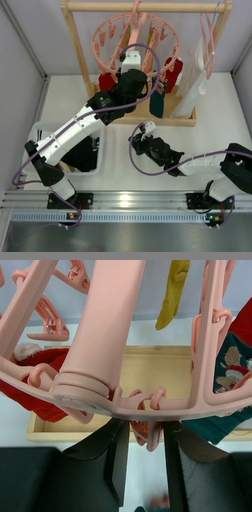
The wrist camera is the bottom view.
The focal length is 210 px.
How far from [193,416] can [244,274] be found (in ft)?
1.939

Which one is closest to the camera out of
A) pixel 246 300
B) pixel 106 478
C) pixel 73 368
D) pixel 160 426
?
pixel 106 478

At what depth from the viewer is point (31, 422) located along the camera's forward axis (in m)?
0.470

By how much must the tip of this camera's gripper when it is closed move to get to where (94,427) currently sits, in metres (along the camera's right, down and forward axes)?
(-0.090, 0.080, 0.354)

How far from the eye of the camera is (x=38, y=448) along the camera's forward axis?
0.039 metres

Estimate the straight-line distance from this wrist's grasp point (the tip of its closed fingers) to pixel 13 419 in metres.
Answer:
0.482

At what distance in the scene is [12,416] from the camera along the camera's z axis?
533mm

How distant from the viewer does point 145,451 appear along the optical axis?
47.6 cm

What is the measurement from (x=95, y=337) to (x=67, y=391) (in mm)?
31

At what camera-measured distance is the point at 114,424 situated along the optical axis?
0.110 metres

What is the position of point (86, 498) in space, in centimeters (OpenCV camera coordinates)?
(-1.2, 3.3, 6.2)

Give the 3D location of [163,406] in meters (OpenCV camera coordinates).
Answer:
(0.021, 0.012, 0.114)

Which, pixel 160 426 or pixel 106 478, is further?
pixel 160 426

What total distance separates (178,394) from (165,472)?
19.1 centimetres

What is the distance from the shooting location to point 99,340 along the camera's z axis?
4.25 inches

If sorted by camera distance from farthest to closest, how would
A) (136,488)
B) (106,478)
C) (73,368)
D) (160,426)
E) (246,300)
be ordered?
(246,300)
(136,488)
(160,426)
(73,368)
(106,478)

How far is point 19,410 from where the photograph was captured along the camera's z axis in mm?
537

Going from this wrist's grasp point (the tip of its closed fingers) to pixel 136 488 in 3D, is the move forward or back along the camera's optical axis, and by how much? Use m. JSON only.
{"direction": "forward", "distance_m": 0.299}

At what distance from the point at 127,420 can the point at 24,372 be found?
0.064m

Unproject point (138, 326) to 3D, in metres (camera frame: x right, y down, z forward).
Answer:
(0.038, -0.179, 0.616)

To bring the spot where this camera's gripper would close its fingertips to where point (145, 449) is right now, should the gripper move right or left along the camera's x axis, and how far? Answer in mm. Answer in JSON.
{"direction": "right", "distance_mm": 32}

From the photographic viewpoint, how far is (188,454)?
0.218 ft

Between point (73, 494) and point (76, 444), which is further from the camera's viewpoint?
point (76, 444)

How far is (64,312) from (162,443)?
1.554ft

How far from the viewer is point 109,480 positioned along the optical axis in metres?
0.078

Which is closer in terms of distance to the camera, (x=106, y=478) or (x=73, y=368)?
(x=106, y=478)

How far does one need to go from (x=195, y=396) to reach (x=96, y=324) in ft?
0.210
